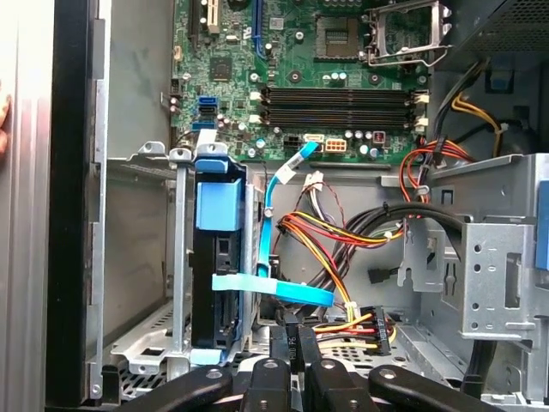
I'm trying to figure out if pixel (502, 72) or pixel (450, 312) is closer to the camera. Which? -> Pixel (450, 312).
Determine the distance from pixel (274, 93) to pixel (450, 312). Answer in centimetres. -> 24.1 cm.
Report the depth value at pixel (313, 302). Answer in centimetres. -> 18.5 cm.
what's the real distance pixel (313, 302) to pixel (220, 93)
Answer in centimetres. -> 22.9 cm.
please estimate depth for pixel (254, 110)
Answer in centimetres. -> 32.5 cm.
Work out how far pixel (302, 123) is from pixel (254, 110). Answer in centimetres. -> 4.8 cm.
